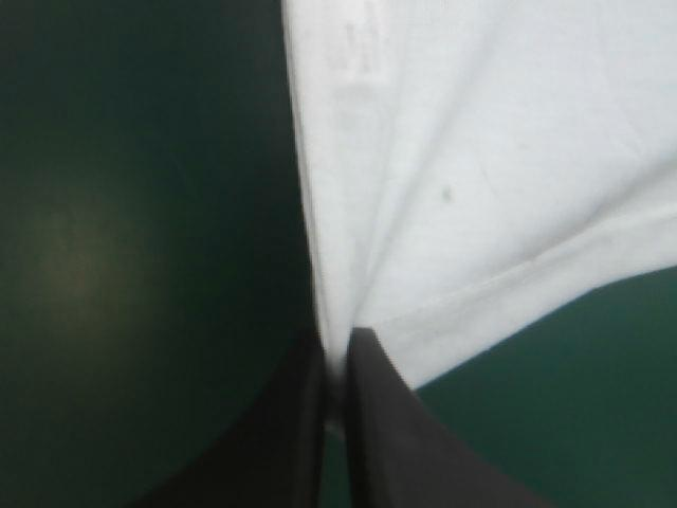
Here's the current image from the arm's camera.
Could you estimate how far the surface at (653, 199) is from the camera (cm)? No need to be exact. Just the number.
17
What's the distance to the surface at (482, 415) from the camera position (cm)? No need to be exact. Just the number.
18
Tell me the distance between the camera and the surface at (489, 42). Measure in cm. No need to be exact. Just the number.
17
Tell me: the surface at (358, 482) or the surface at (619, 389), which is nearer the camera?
surface at (358, 482)
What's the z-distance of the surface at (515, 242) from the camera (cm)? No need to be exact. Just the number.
17
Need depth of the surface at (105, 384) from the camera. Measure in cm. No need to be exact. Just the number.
18
